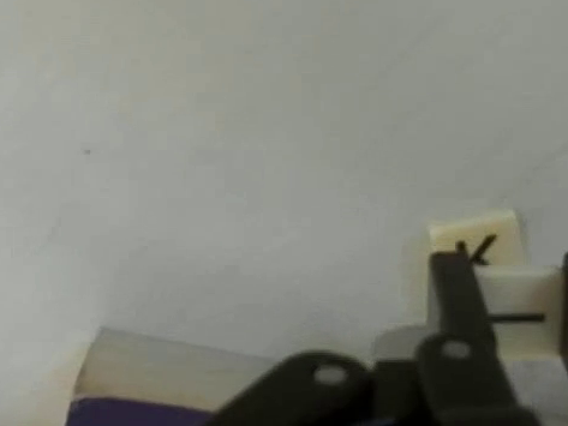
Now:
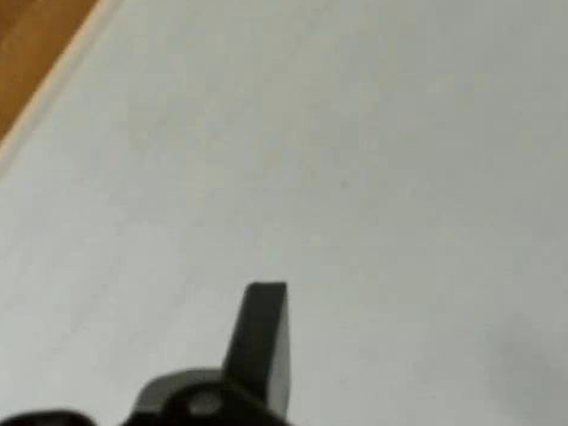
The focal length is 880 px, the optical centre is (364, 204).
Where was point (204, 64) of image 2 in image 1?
out of view
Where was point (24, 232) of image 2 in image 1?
out of view
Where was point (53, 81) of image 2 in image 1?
out of view
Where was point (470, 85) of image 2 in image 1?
out of view
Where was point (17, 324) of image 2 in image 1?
out of view
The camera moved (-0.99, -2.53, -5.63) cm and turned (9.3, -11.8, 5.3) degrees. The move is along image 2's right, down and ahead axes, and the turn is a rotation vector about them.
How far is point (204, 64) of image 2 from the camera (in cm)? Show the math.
Same point in image 1: out of view, so can't triangulate
Estimated depth ~ 21.8 cm
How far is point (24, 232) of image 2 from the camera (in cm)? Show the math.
Same point in image 1: out of view, so can't triangulate
Estimated depth ~ 23.2 cm
